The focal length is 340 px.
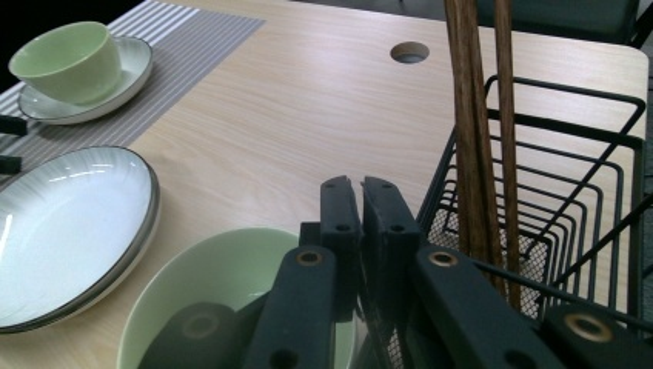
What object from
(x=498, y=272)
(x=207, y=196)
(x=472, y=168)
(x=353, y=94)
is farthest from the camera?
(x=353, y=94)

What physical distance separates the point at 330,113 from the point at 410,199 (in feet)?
0.473

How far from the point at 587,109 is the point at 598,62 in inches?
3.30

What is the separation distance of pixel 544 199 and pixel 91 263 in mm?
399

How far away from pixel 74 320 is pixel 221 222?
0.462 feet

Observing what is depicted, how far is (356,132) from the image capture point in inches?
14.16

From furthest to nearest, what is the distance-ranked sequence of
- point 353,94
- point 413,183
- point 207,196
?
point 353,94
point 207,196
point 413,183

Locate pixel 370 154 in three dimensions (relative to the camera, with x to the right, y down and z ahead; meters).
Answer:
(0.046, -0.030, 0.339)

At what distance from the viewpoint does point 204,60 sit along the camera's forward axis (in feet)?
1.599

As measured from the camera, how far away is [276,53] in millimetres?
474

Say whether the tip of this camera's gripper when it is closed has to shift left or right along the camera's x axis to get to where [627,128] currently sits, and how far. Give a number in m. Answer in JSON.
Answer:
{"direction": "right", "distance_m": 0.128}

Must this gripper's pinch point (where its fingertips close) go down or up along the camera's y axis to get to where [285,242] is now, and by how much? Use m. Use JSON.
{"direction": "down", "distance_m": 0.028}

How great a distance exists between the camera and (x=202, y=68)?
47.7 centimetres

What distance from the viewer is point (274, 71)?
448 millimetres

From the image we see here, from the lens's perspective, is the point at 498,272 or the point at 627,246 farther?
the point at 627,246

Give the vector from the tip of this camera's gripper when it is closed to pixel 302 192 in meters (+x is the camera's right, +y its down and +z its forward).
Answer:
(-0.031, 0.000, 0.210)

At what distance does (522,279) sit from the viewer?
87mm

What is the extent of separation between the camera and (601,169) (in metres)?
0.292

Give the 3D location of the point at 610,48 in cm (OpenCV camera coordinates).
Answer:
(33.0, -15.7, 38.3)

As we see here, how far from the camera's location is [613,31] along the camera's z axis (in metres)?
0.749

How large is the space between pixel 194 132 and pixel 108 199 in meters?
0.116

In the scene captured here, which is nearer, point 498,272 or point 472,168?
point 498,272

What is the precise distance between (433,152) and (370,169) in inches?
2.54

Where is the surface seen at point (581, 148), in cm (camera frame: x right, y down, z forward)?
(23.8, -3.3, 30.8)

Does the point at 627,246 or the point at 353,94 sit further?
the point at 353,94

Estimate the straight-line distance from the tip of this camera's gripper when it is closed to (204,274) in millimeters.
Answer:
141

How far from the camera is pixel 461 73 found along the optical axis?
0.157m
